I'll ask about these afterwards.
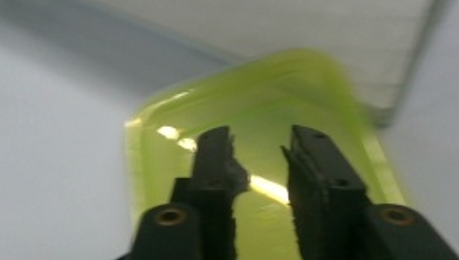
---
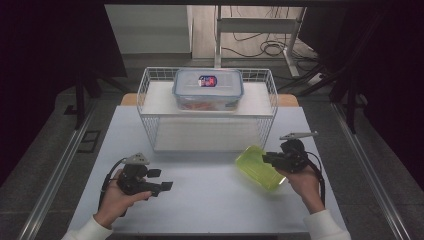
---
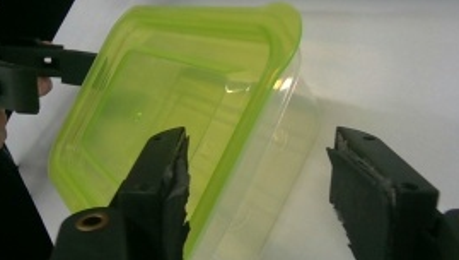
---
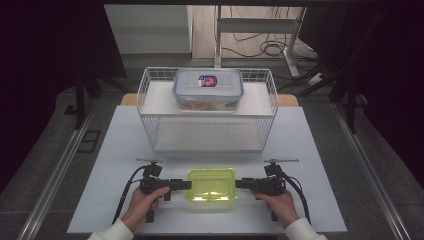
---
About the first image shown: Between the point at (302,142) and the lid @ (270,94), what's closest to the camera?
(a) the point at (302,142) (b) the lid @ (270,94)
a
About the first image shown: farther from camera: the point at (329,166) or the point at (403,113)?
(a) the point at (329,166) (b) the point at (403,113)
b
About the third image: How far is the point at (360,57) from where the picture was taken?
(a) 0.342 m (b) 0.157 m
b
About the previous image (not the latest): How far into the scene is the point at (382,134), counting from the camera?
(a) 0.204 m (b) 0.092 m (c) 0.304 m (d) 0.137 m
d
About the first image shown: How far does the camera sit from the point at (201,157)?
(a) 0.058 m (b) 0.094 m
b
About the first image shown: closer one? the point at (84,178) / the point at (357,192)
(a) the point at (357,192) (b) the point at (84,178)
a
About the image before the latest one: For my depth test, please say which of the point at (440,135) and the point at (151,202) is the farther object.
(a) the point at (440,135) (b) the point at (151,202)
a
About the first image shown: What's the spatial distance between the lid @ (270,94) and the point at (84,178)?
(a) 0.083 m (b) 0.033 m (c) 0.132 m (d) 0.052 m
c
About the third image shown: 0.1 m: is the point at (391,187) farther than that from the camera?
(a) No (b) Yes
a
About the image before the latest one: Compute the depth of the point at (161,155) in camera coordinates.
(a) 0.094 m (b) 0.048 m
a
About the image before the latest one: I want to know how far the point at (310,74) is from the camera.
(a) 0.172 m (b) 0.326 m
a
